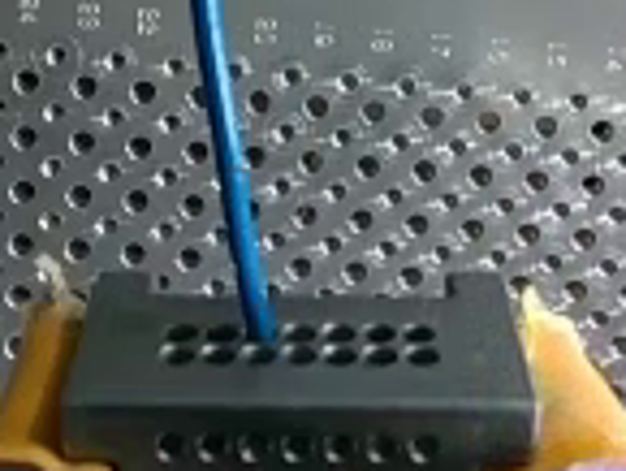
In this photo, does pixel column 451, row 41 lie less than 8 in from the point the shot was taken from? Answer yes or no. no
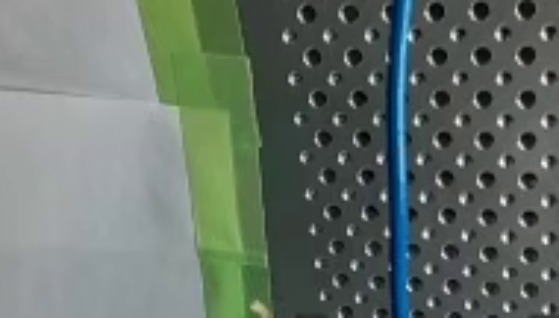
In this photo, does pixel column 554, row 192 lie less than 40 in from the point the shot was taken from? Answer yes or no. yes
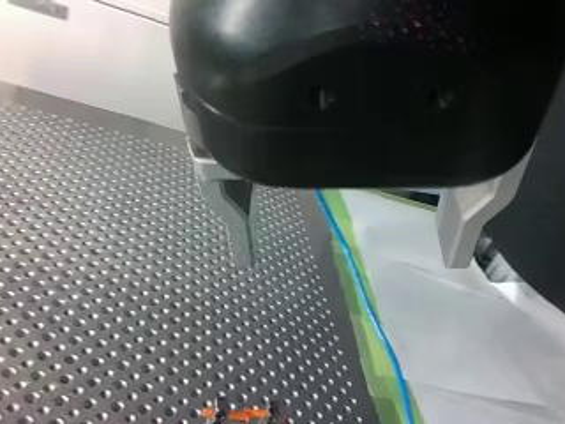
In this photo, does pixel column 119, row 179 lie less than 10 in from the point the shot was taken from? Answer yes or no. no
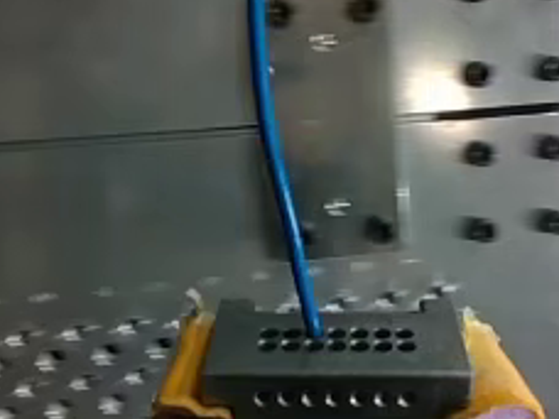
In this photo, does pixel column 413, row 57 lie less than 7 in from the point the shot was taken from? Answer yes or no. no
